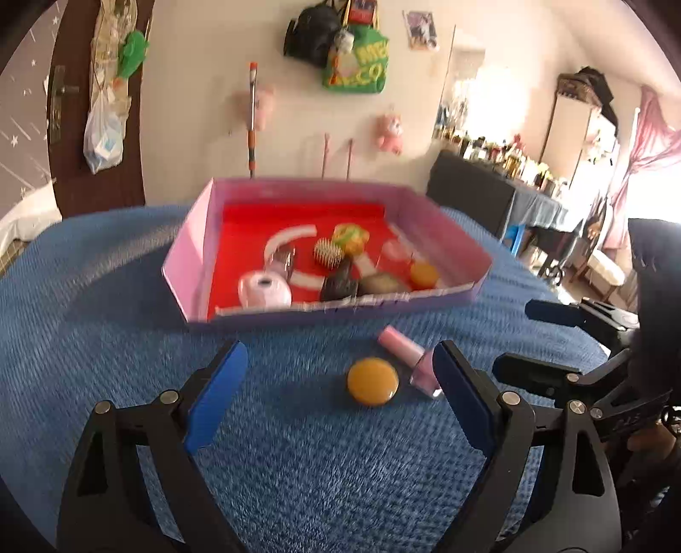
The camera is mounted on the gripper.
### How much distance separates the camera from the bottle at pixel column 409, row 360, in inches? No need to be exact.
about 8 inches

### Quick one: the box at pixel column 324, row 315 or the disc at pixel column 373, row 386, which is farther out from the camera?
the box

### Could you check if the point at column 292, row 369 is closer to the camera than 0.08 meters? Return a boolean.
false

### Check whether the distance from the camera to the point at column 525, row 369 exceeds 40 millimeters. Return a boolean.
true

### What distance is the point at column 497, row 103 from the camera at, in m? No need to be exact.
about 1.40 meters

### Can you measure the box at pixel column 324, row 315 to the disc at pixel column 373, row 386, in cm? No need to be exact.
about 7 centimeters

